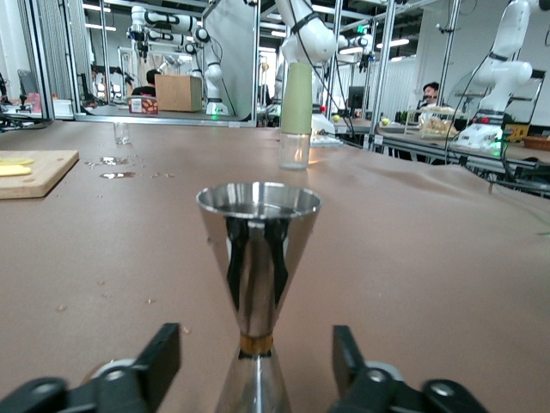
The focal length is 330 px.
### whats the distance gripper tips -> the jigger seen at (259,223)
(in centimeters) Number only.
7.1

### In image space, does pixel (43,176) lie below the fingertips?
no

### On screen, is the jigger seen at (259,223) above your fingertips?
yes

